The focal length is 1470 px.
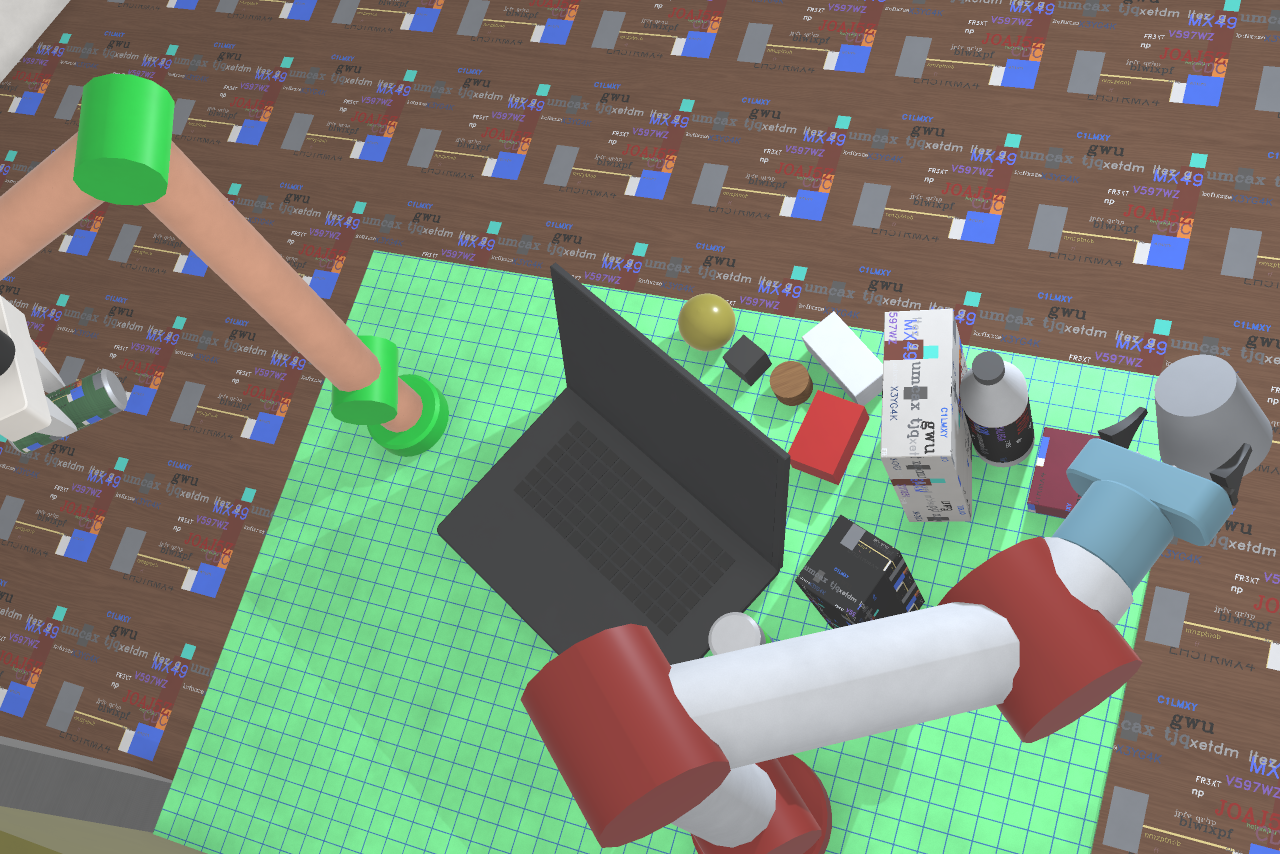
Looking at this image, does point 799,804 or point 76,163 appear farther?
point 799,804

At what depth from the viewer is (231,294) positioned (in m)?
2.967

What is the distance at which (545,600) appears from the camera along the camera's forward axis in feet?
5.458

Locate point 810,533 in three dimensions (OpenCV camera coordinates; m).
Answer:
(0.186, 0.116, 1.612)

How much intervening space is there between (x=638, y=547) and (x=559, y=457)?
15.2 centimetres

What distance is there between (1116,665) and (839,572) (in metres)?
0.343

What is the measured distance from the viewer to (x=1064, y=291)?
2449 mm

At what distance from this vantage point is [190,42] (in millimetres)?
3249

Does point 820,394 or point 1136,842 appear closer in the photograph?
point 820,394

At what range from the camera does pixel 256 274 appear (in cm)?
140.5

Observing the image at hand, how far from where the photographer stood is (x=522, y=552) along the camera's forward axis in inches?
66.65

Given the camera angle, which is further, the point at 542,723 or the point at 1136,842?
the point at 1136,842

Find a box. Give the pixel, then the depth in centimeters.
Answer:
(926, 416), 139.6 centimeters

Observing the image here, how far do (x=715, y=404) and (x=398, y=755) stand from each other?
56.0 centimetres

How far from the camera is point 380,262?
191.2cm

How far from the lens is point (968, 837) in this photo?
4.770 ft

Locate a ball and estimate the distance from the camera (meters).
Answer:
(706, 322), 1.669 meters

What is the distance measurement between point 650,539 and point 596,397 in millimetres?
178

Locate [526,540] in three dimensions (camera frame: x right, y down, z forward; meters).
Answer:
(-0.131, 0.131, 1.697)
